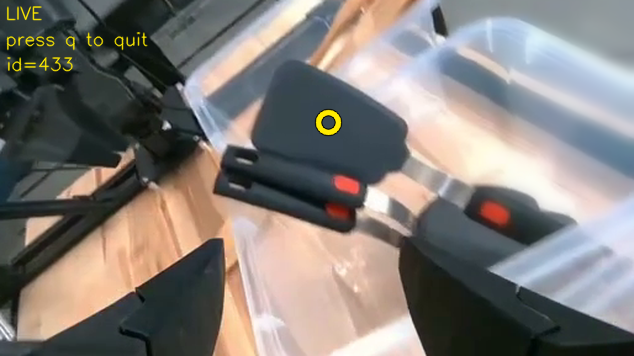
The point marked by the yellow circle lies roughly 219 mm from the fingertips.
